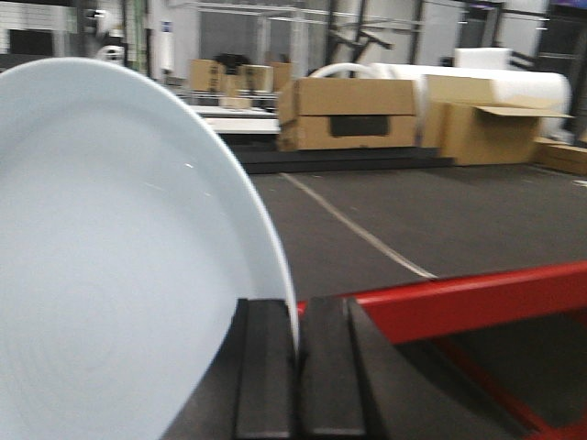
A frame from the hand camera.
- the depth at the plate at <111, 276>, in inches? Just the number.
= 6.2
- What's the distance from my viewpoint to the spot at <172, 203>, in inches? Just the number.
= 6.0
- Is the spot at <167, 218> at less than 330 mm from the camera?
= Yep
